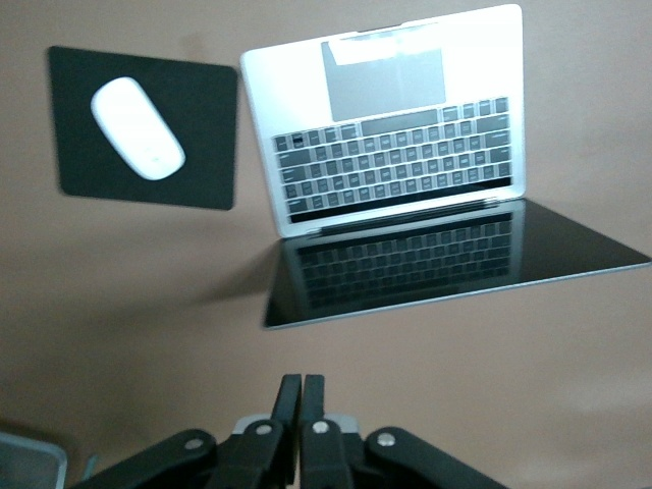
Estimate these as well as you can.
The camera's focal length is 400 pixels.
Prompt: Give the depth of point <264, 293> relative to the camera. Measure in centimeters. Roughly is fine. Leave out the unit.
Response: 51

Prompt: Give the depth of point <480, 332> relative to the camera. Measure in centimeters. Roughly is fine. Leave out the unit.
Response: 54

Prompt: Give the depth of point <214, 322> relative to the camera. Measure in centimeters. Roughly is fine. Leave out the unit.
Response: 52

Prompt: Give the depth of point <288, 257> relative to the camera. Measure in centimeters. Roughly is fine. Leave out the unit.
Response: 42

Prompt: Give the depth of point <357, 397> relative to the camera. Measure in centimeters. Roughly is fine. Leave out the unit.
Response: 56

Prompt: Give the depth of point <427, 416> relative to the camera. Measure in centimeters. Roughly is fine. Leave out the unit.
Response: 57

